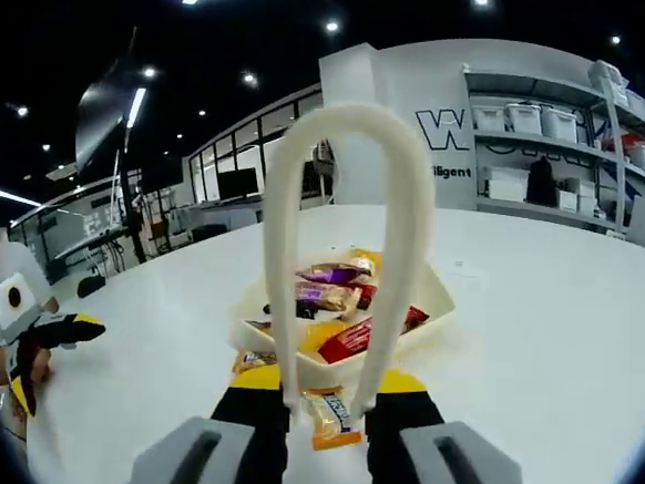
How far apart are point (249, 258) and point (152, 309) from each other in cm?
22.4

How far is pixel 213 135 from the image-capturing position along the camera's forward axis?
448.0 cm

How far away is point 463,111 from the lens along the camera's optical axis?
178.5cm

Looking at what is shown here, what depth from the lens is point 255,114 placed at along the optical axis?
12.642 feet

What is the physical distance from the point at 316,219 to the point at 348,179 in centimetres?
188.2

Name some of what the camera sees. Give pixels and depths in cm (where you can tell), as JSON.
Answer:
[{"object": "tray", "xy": [338, 367], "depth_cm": 12.4}, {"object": "white table", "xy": [532, 306]}, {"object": "wrapped snack", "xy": [327, 419], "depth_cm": 10.7}]

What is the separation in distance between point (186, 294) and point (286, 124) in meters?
3.862

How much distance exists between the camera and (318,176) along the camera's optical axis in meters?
2.609

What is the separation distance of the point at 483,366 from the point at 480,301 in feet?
0.342

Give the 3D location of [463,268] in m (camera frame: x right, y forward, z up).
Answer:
(0.213, 0.304, -0.036)

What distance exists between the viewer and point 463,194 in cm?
205.0

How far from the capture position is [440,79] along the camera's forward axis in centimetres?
180.1

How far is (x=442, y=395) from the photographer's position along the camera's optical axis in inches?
4.57

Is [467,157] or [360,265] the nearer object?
[360,265]

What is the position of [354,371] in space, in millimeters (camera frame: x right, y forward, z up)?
(21, 138, -86)

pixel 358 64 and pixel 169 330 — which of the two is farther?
pixel 358 64

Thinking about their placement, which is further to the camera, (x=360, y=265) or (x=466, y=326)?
(x=360, y=265)

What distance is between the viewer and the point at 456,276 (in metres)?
0.284
